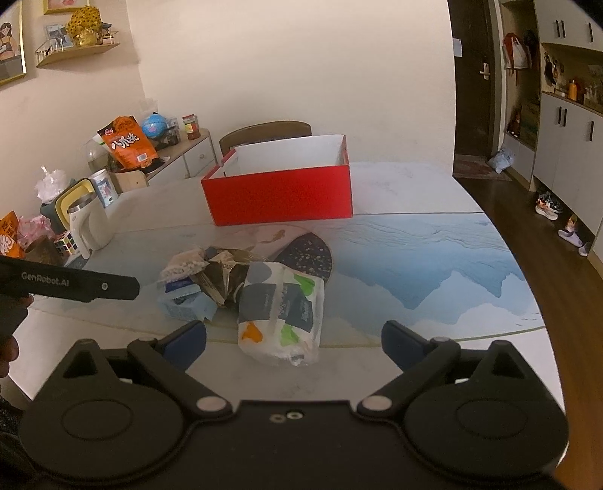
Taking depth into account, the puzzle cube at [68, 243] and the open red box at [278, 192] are 63cm apart.
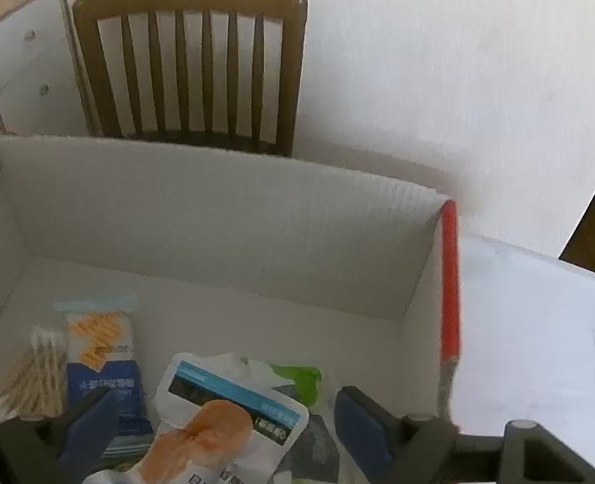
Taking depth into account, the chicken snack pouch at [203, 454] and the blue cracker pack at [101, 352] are 9cm apart.
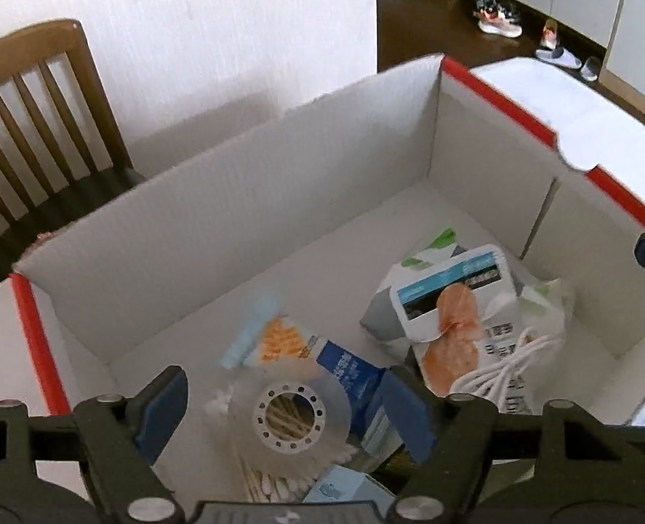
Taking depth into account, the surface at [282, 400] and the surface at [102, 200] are 76cm apart.
